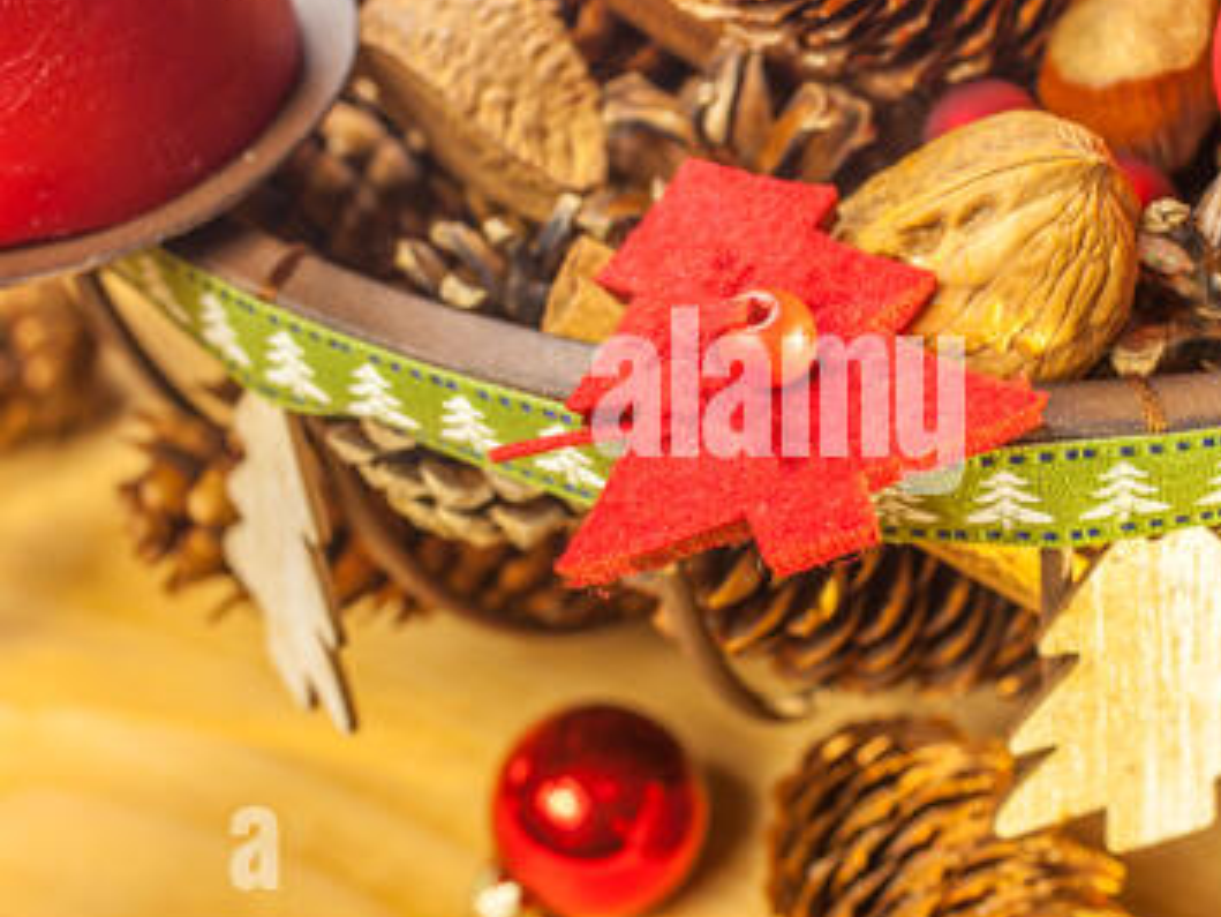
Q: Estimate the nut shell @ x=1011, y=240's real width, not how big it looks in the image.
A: 3.5 centimeters wide.
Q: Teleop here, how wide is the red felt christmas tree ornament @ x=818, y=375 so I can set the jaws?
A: Around 5.8 centimeters across.
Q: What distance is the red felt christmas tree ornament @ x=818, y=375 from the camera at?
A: I'd estimate 31.7 centimeters.
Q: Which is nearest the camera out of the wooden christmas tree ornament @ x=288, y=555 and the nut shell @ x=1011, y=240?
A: Should be the nut shell.
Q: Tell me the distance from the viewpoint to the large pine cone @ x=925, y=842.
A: Estimated at 38.7 centimeters.
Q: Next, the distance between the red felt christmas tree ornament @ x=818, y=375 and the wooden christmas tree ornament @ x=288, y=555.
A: roughly 9.9 centimeters
